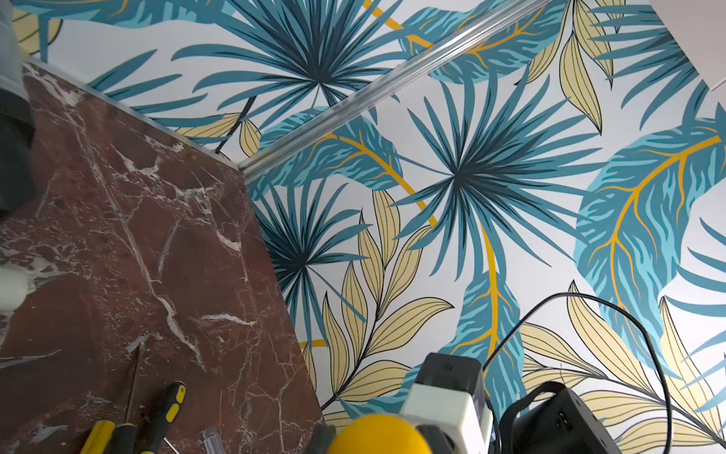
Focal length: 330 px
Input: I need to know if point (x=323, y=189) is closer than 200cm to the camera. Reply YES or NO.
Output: YES.
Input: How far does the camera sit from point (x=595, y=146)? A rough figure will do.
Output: 65cm.
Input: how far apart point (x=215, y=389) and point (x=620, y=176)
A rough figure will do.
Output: 79cm.
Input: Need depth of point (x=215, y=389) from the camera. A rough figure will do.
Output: 45cm.
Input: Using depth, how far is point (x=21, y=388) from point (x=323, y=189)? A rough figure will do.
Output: 61cm.
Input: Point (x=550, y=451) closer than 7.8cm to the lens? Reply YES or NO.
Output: NO.
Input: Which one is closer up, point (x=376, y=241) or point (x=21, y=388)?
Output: Point (x=21, y=388).
